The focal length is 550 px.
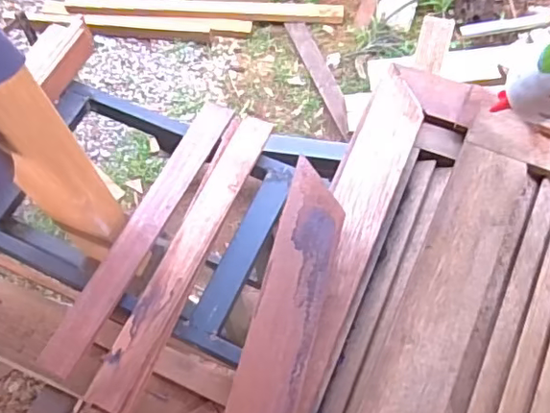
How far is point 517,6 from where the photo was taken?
250.4cm

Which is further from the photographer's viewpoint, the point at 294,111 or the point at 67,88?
the point at 294,111

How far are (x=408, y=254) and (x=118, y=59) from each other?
2.309 meters

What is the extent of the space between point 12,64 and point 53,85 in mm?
625

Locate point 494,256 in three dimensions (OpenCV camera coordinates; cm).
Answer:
(22.0, 5.1, 56.1)

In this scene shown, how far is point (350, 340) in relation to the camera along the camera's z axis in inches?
23.69

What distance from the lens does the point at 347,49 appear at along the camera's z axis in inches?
102.94

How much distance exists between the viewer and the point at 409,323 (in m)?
0.534

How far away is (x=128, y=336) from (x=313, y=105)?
175.6cm

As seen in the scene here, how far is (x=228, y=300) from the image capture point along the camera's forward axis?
98.6cm

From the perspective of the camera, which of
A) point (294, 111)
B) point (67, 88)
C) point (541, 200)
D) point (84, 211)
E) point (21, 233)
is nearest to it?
point (541, 200)

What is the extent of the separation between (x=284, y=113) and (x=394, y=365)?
2052 millimetres

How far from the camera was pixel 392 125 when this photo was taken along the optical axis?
68.6cm

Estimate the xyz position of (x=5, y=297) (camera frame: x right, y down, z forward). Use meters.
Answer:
(-0.693, 0.233, 1.396)

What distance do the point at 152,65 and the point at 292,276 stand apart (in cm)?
225.6

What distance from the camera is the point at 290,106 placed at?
250.5cm

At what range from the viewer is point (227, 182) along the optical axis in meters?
1.075

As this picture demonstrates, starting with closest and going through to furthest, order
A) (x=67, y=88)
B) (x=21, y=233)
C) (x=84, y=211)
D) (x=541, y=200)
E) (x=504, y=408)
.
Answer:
(x=504, y=408), (x=541, y=200), (x=84, y=211), (x=67, y=88), (x=21, y=233)

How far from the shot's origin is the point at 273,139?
6.002 feet

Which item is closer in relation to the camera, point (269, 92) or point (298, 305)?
point (298, 305)

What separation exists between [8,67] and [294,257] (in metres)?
0.354

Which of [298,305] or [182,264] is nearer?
[298,305]

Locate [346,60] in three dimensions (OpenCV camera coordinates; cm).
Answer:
(32.8, -66.4, 258.4)
